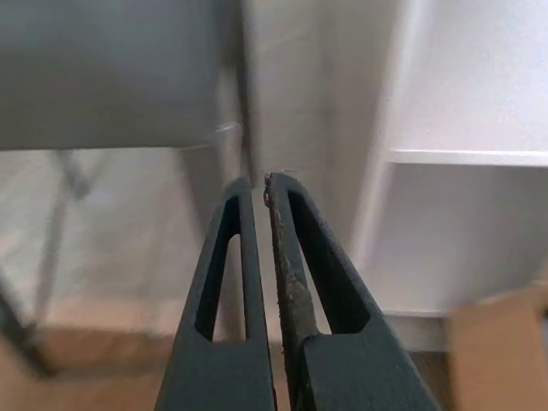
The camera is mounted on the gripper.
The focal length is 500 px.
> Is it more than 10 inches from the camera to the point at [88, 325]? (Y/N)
Y.
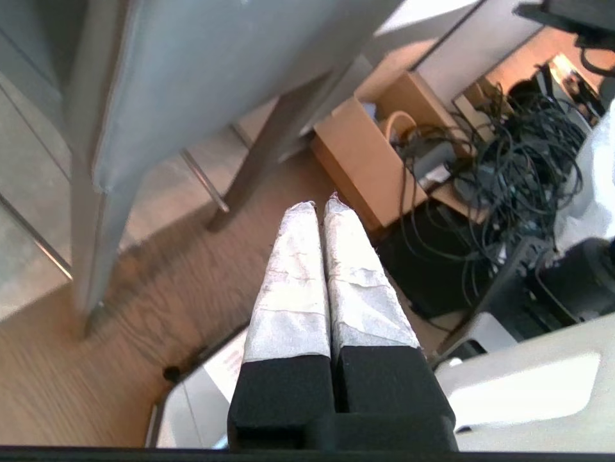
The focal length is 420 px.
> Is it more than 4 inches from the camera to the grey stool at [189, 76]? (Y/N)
Y.
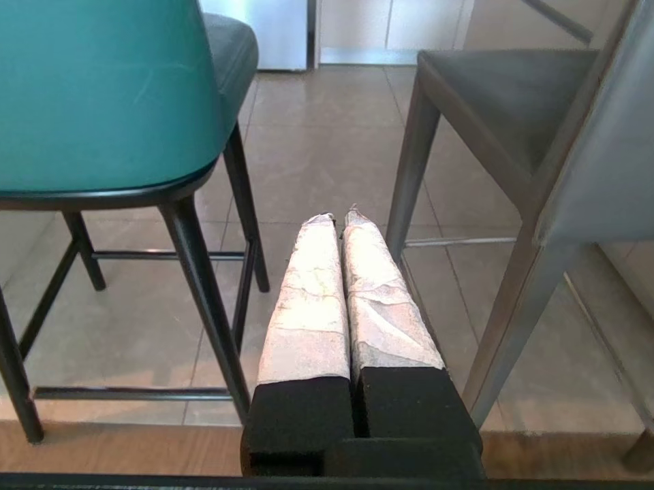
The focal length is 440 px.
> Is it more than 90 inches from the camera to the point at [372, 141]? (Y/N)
N.
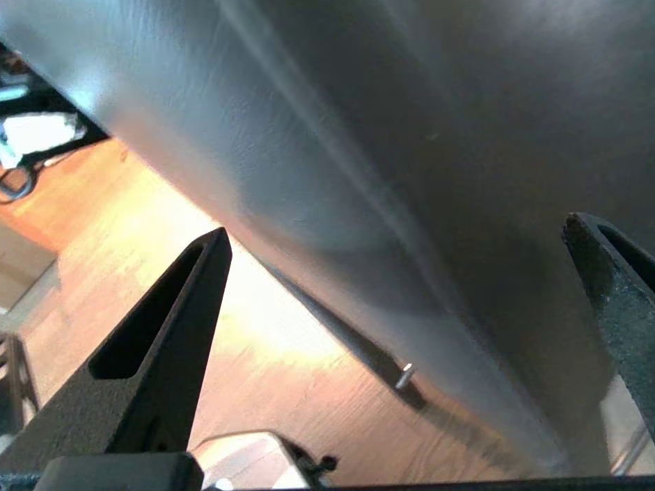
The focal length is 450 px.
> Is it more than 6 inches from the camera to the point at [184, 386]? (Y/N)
N.
